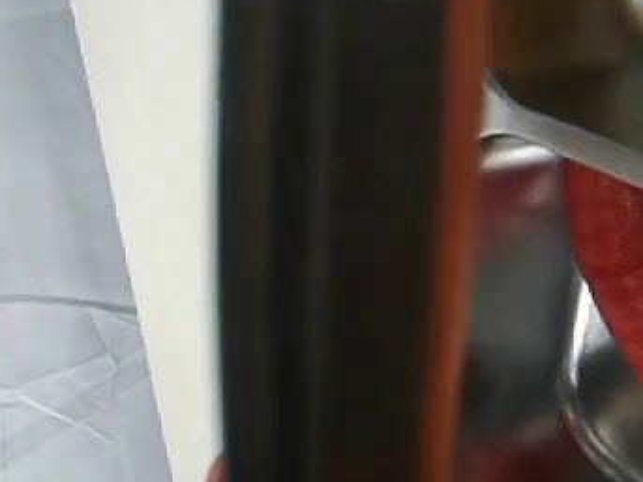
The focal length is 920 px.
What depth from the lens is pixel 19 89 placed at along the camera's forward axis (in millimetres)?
591

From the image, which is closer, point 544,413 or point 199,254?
point 544,413

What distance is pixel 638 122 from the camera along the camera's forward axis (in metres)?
0.18

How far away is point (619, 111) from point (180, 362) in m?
0.42

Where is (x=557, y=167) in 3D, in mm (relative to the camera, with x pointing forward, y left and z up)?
(237, -60, 19)

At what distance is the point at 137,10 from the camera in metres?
0.47

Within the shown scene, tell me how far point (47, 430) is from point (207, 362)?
18.1 cm

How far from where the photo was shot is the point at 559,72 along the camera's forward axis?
206 mm

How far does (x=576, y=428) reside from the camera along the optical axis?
27.9cm

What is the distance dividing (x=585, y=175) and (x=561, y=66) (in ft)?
0.09

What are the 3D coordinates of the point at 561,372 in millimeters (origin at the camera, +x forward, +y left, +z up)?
(276, -72, -39)

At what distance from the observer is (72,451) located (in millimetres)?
658

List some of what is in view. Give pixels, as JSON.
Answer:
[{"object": "lid", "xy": [334, 233]}]

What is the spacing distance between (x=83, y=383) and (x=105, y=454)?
0.06m

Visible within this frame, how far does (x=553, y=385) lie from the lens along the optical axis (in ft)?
0.91

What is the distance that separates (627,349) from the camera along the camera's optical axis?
22.1 centimetres

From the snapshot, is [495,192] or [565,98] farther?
[495,192]

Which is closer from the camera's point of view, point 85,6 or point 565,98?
point 565,98
